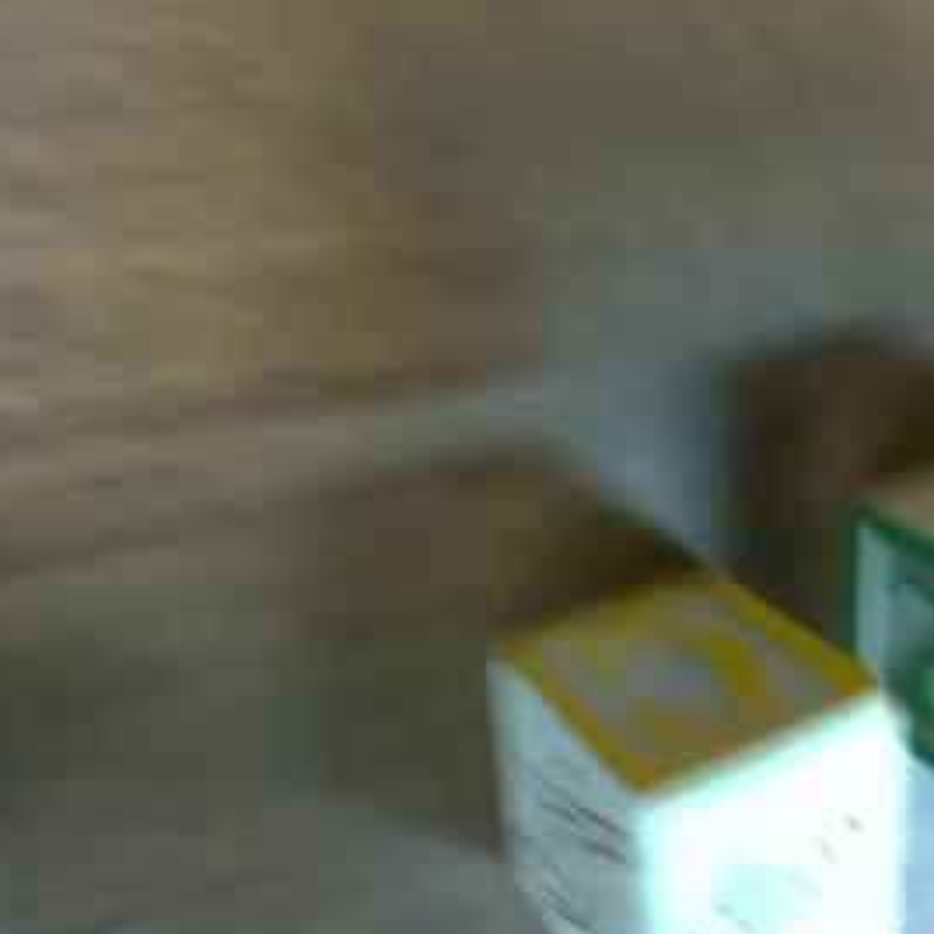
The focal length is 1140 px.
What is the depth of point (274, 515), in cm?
10.9
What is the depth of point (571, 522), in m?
0.124
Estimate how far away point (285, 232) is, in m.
0.105
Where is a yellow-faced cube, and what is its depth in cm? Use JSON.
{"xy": [701, 750], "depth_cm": 10.4}
